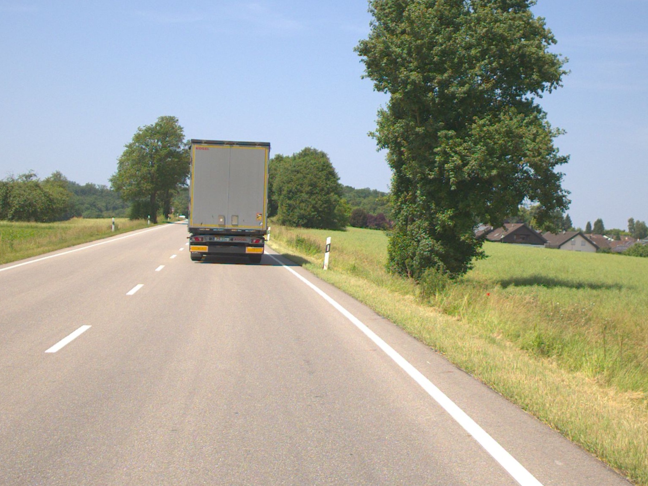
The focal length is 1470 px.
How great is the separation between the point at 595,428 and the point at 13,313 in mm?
13808

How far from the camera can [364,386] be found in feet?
44.3

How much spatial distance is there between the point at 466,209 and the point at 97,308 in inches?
789

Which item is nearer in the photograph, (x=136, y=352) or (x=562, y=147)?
(x=136, y=352)

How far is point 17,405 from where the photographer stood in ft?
38.9

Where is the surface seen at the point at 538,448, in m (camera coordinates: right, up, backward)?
(1.44, -1.37, -9.90)

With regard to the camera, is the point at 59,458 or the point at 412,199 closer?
the point at 59,458

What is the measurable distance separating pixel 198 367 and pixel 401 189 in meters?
31.1

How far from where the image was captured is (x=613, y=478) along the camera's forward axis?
870 cm

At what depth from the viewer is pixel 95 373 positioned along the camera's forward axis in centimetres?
1437

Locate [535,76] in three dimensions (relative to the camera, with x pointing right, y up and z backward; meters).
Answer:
(6.24, 4.91, -43.41)

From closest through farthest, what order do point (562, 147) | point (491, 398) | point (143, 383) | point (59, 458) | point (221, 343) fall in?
1. point (59, 458)
2. point (491, 398)
3. point (143, 383)
4. point (221, 343)
5. point (562, 147)

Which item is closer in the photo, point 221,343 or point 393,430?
point 393,430

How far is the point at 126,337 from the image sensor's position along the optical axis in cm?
1840

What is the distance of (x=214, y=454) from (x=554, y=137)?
109ft

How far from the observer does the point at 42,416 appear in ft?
36.8

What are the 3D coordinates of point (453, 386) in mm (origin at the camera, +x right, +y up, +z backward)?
(1192, -1316, -13539)

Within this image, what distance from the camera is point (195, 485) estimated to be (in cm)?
834

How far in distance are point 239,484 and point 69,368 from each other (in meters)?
6.76

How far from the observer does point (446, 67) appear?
1662 inches

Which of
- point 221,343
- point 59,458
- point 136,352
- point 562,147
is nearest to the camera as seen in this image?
point 59,458

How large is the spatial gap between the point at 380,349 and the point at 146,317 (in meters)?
5.70

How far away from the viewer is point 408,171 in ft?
149
